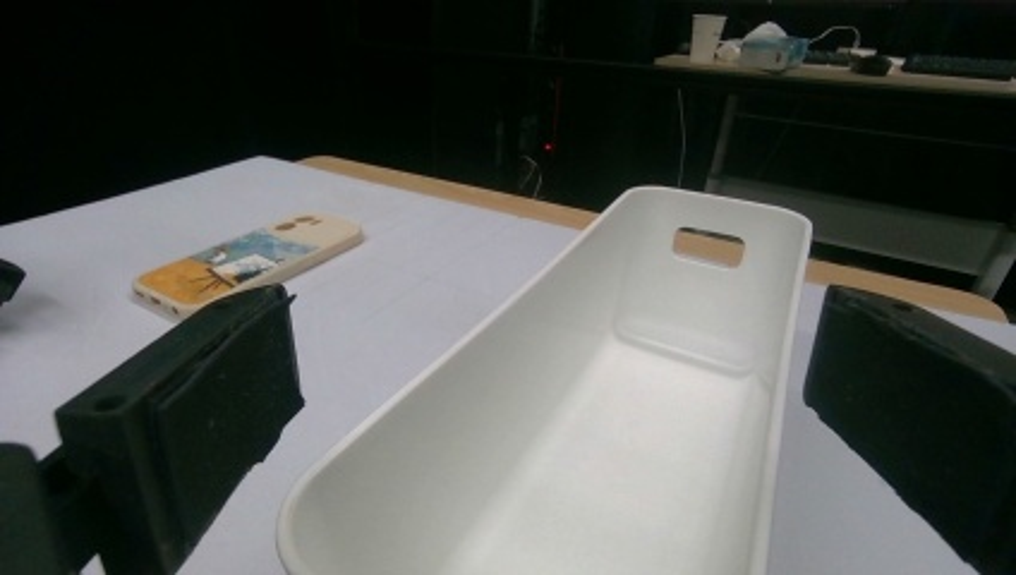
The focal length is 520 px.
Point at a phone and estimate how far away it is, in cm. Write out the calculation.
Pixel: (255, 259)
Endpoints: (143, 301), (354, 224)
Apparent size = sqrt((354 - 143)^2 + (301 - 224)^2) = 225 px
Actual size: about 17.1 cm
Distance from the camera = focal length * actual size / apparent size = 520 * 17.1 / 225 = 39.5 cm
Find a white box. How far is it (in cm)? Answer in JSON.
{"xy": [569, 454], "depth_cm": 25.7}
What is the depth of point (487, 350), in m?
0.187
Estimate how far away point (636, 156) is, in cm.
176.0
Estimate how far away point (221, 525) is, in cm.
21.9
